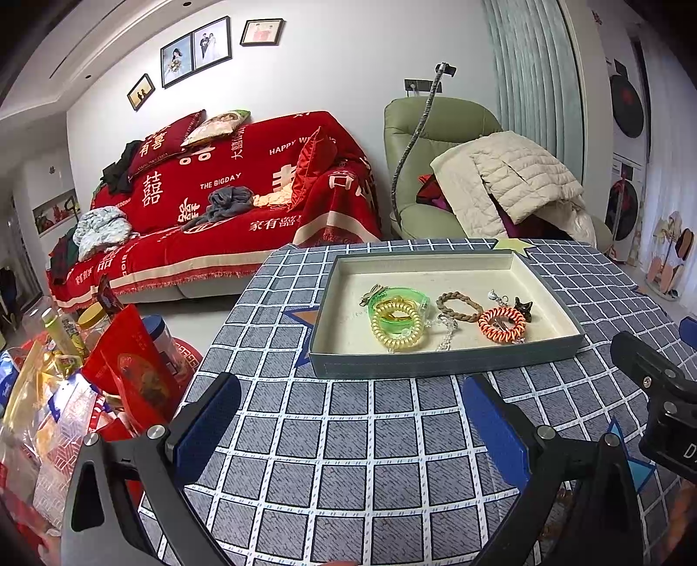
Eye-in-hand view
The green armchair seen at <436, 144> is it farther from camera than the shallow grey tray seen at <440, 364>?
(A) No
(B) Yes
B
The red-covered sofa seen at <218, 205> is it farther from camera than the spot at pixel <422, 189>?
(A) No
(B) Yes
B
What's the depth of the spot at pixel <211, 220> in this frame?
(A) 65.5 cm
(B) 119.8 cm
B
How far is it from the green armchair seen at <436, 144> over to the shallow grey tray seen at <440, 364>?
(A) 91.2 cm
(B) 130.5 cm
B
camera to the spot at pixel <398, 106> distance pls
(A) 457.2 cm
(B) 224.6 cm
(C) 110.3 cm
C
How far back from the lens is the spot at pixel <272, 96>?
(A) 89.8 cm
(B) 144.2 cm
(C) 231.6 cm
B
